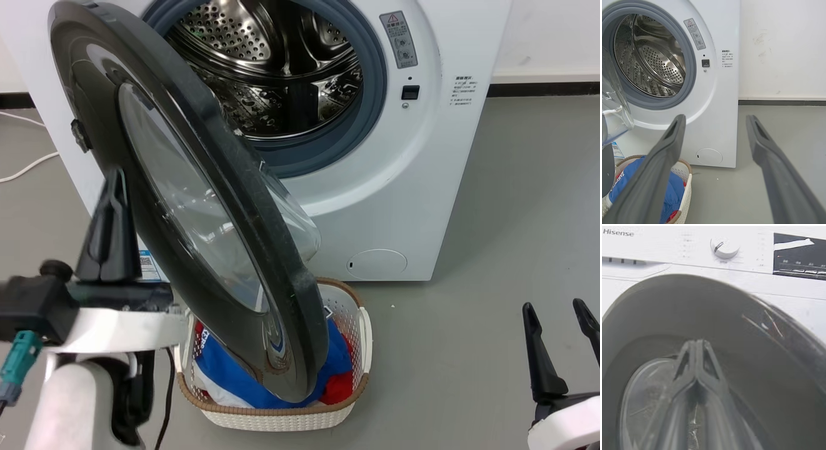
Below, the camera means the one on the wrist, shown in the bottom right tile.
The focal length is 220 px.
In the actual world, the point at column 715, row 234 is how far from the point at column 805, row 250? Roughly 0.187 metres.
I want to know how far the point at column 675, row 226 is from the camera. Roughly 0.410 metres.
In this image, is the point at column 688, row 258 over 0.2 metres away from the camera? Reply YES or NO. YES.
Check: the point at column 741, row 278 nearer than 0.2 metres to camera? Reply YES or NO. NO.
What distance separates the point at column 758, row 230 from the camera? Roughly 0.440 metres.
